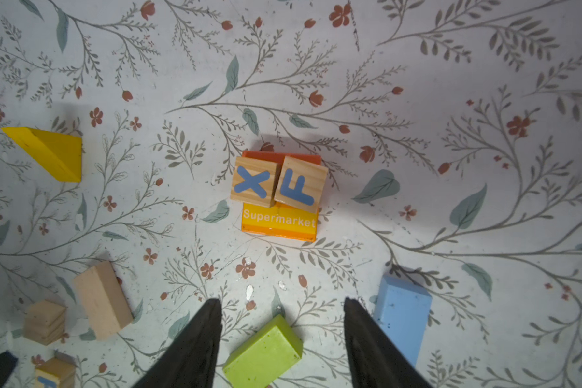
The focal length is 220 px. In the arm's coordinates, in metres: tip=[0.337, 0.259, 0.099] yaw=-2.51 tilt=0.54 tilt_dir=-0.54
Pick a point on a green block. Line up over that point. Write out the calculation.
Green block: pixel (262, 352)
Going straight down, the gripper lands at: (303, 257)
Error right in the image ≈ -0.031 m
Error up in the image ≈ -0.066 m
Image right, in the arm's axes = (cos(yaw), sin(yaw)) = (cos(-2.51), sin(-2.51)) = (-0.807, -0.590)
Image up, in the arm's axes = (-sin(yaw), cos(yaw)) = (0.590, -0.807)
Move = error right · image right + error up · image up = -0.031 · (-0.807, -0.590) + (-0.066) · (0.590, -0.807) = (-0.014, 0.072) m
New position = tip + move = (0.337, 0.259) + (-0.014, 0.072) = (0.323, 0.331) m
Distance to move = √((-0.014)² + 0.072²) = 0.073 m
Lined up already (within 0.02 m)? 0.073 ≥ 0.02, so no
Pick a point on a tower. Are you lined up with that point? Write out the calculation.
Tower: pixel (278, 196)
Going straight down, the gripper lands at: (303, 257)
Error right in the image ≈ -0.013 m
Error up in the image ≈ 0.047 m
Image right, in the arm's axes = (cos(yaw), sin(yaw)) = (cos(-2.51), sin(-2.51)) = (-0.807, -0.590)
Image up, in the arm's axes = (-sin(yaw), cos(yaw)) = (0.590, -0.807)
Move = error right · image right + error up · image up = -0.013 · (-0.807, -0.590) + 0.047 · (0.590, -0.807) = (0.038, -0.030) m
New position = tip + move = (0.337, 0.259) + (0.038, -0.030) = (0.375, 0.229) m
Distance to move = √(0.038² + (-0.030)²) = 0.048 m
Lined up (within 0.02 m)? 0.048 ≥ 0.02, so no
